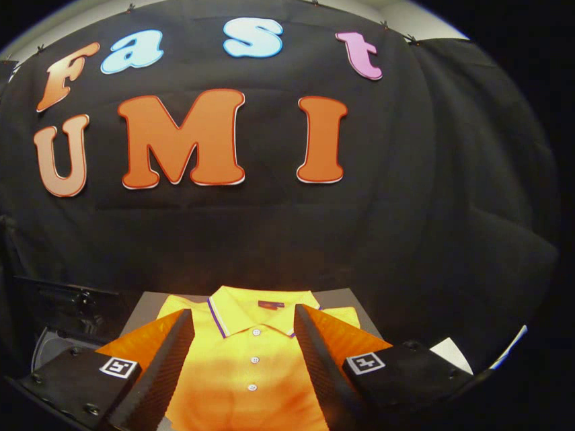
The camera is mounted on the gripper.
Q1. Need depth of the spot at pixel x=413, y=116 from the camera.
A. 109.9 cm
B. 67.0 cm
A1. B

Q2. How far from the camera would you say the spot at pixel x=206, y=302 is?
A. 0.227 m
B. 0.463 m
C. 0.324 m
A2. C

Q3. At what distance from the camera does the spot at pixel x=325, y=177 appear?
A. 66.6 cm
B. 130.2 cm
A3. A

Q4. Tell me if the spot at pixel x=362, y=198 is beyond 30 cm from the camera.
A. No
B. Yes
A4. B

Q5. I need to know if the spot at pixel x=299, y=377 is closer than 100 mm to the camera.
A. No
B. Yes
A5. A

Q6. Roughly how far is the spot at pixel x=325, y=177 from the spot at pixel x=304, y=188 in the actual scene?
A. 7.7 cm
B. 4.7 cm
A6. A

